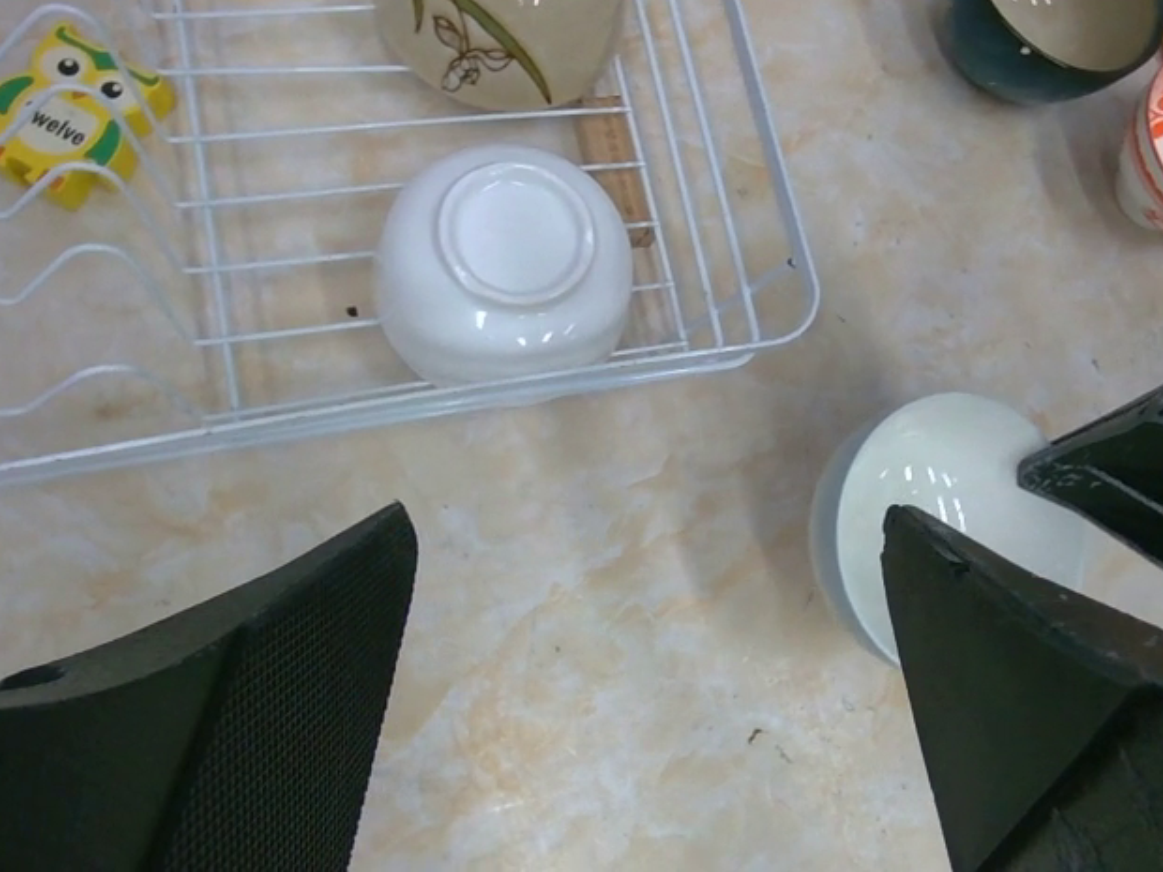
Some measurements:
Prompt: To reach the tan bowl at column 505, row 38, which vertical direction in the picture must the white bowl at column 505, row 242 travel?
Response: up

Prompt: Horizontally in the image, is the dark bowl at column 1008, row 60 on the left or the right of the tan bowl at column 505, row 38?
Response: right

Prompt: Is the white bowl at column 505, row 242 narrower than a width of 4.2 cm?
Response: no

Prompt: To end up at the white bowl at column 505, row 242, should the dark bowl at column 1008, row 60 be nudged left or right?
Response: left

